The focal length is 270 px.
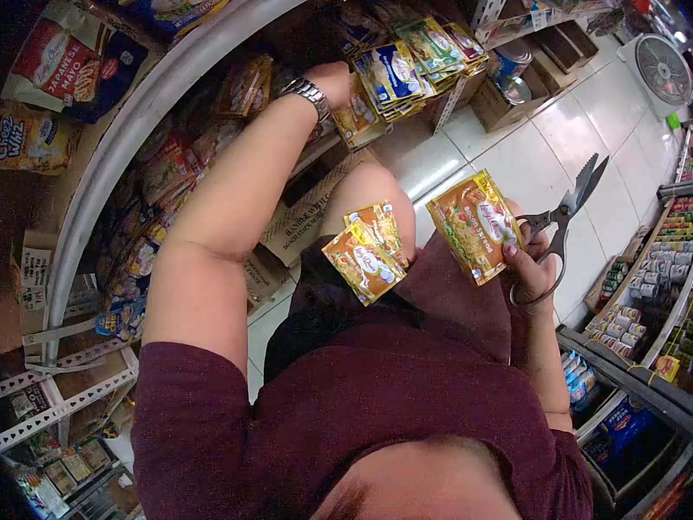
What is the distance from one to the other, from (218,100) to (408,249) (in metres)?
0.391

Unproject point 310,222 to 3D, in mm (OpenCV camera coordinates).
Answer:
(-79, -80, 569)

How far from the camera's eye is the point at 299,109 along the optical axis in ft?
0.798

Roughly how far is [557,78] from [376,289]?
155.7cm

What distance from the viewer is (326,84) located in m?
0.271

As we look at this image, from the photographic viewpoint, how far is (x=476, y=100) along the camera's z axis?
0.789 meters

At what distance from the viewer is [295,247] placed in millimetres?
583

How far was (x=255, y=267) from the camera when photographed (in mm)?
665

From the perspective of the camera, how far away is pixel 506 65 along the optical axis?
1.767 ft

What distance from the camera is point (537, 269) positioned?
22.5cm

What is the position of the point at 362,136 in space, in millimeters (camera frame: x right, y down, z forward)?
(27, -216, 428)

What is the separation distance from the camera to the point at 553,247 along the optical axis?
210mm

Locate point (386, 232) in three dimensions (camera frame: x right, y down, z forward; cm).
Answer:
(6.0, -4.2, 39.3)

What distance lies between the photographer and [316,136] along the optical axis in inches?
15.99
